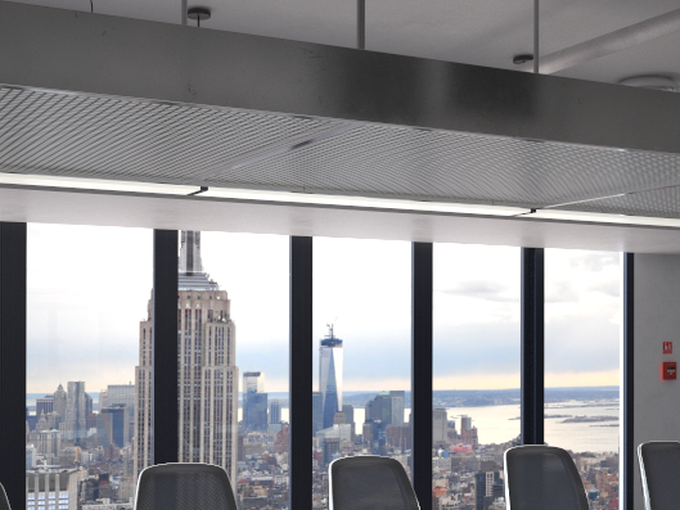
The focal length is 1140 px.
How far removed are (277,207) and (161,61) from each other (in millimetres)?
4265

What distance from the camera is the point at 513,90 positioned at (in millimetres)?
3306

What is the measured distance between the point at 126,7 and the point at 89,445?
12.3 ft

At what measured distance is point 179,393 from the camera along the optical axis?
8.62 metres

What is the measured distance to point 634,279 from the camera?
10.7 metres

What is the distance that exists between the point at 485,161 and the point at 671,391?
25.2ft

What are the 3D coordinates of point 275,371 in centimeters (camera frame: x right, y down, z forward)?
(-51, 93, 902)

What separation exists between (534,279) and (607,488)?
2.09 m

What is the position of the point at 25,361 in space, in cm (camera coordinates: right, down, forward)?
(-225, 76, 807)

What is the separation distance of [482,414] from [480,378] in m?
0.32

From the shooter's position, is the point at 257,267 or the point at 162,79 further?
the point at 257,267

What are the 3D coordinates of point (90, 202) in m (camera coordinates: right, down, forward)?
(-1.49, -0.31, 6.81)

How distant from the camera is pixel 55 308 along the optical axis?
8220 mm

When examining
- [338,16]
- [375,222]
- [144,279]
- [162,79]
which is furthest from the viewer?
[144,279]

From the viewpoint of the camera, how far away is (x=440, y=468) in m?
9.69

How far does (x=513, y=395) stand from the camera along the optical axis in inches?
398

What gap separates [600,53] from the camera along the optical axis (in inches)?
223

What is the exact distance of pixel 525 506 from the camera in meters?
5.76

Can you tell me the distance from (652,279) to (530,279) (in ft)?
4.49

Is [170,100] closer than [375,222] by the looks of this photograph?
Yes

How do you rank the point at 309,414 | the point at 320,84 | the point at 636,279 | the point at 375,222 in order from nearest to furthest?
1. the point at 320,84
2. the point at 375,222
3. the point at 309,414
4. the point at 636,279

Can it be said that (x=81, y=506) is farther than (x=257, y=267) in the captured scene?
No

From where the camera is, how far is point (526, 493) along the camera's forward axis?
5787mm
